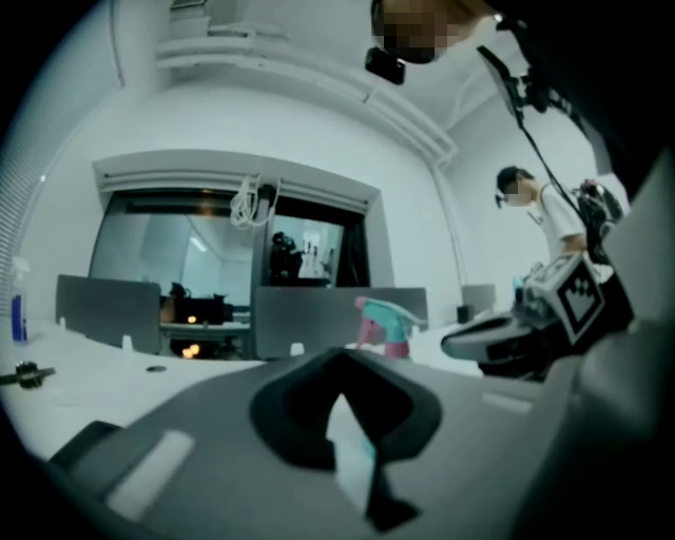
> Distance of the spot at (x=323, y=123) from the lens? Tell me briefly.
1052 millimeters from the camera.
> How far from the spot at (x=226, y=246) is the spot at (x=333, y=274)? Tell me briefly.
About 882 millimeters, straight-line.
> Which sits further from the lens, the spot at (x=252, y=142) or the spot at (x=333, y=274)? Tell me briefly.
The spot at (x=333, y=274) is deeper.
